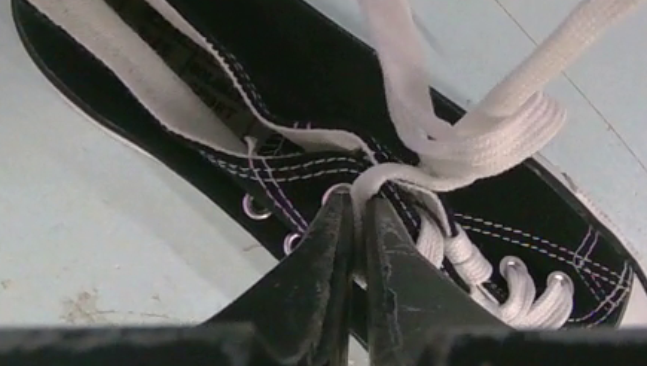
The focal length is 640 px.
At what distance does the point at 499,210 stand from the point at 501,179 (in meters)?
0.010

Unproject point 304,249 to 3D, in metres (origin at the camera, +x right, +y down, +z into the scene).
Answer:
(-0.003, 0.011, 0.110)

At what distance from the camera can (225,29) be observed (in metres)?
0.168

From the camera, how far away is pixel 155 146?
17.6cm

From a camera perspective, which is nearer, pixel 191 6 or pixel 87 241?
pixel 191 6

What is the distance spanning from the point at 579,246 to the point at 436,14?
0.296 feet

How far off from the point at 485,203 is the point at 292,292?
0.114 meters

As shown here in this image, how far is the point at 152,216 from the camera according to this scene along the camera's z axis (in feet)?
0.679

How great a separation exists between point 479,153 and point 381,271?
0.260ft

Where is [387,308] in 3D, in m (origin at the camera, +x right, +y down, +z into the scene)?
(0.009, 0.016, 0.084)

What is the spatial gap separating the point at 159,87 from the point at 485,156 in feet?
0.280

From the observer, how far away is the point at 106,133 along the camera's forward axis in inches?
7.91

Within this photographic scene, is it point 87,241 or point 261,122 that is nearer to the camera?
point 261,122

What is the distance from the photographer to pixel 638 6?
22.7 centimetres

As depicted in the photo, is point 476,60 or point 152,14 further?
point 476,60

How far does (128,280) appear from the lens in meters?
0.209

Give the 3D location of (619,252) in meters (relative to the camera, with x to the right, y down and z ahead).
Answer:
(0.098, 0.023, 0.206)

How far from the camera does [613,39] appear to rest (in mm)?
229

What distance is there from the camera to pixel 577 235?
0.201 meters

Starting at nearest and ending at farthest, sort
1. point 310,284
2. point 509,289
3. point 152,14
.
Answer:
point 310,284 → point 152,14 → point 509,289

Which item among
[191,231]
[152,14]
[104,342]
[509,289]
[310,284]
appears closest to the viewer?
[104,342]

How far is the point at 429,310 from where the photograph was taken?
0.271 ft

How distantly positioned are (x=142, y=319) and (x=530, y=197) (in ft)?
0.423
